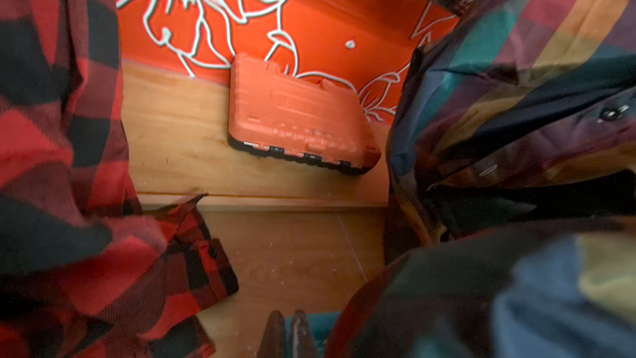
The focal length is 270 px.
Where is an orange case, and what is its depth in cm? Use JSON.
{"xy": [297, 116], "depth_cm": 44.0}
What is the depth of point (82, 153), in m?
0.199
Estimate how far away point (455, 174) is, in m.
0.341
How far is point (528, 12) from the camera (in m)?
0.257
